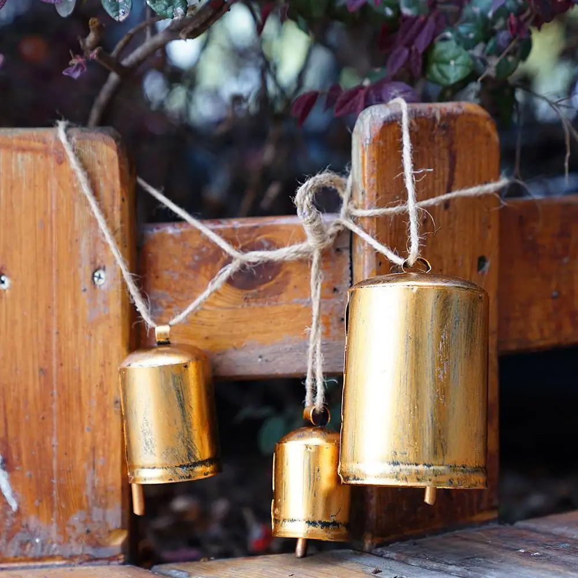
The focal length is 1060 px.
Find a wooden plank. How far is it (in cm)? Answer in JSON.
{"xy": [449, 255], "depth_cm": 71.6}
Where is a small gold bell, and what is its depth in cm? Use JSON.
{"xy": [415, 382], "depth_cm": 61.9}
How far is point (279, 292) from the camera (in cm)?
71.8
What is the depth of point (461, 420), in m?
0.622
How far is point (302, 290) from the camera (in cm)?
71.8
